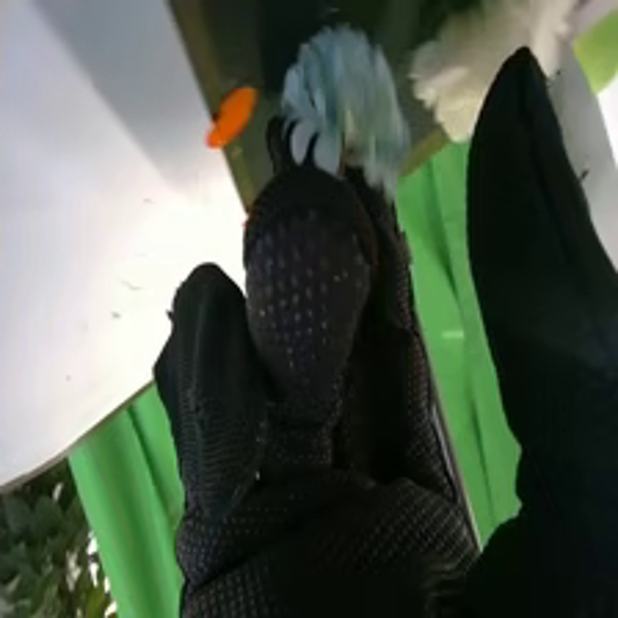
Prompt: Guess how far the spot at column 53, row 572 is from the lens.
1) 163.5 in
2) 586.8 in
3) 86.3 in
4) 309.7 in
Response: 3

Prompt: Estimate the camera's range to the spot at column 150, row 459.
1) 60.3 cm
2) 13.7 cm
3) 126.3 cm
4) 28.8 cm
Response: 3

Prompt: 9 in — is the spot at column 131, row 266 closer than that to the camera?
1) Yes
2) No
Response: 1

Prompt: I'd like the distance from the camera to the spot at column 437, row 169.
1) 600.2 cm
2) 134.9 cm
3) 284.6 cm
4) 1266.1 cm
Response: 2

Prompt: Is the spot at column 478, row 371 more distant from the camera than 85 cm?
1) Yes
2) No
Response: 1

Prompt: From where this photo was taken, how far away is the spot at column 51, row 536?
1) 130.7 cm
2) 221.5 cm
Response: 2

